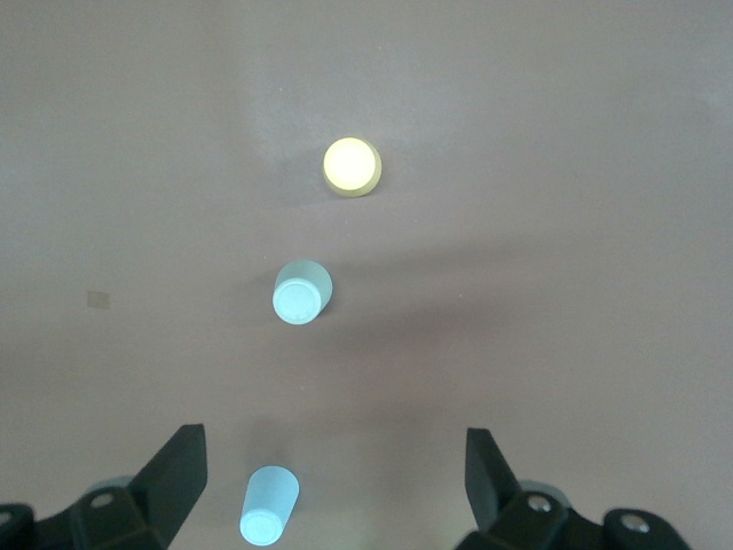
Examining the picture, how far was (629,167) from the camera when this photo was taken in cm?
56.4

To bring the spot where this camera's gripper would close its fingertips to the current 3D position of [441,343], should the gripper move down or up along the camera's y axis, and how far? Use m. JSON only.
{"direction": "down", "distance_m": 0.031}

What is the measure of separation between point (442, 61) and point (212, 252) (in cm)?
38.0

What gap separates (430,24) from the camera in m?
0.533

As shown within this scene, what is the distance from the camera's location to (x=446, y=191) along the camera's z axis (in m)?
0.572

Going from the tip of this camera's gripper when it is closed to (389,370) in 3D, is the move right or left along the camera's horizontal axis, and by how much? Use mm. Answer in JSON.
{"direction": "right", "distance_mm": 39}

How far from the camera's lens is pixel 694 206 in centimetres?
57.2

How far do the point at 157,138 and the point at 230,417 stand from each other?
1.282 ft

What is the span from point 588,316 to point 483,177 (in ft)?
0.786

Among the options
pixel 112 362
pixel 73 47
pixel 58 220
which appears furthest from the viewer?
pixel 112 362

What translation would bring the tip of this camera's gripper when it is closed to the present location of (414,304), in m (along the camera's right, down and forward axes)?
(0.071, -0.023, 0.436)

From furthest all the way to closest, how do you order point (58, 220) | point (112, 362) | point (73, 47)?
1. point (112, 362)
2. point (58, 220)
3. point (73, 47)

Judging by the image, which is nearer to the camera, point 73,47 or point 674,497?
point 73,47

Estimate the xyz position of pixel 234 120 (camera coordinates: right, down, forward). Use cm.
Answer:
(-17.0, -19.6, 55.4)

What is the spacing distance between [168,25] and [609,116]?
0.555 m

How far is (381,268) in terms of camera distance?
591mm

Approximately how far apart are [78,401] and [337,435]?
372 millimetres

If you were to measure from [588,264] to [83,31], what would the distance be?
699 mm

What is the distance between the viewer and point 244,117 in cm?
55.3

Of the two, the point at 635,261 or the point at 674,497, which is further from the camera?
the point at 674,497

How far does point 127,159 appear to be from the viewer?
0.562 m

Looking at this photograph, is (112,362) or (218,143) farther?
(112,362)

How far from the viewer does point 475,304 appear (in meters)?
0.599

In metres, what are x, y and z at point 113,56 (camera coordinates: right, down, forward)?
(-0.313, -0.270, 0.538)

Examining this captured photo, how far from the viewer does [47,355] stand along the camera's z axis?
2.009ft

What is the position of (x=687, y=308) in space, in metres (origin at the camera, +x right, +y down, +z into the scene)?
(0.434, 0.044, 0.598)

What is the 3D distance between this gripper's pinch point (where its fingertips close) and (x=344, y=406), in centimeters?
48.1
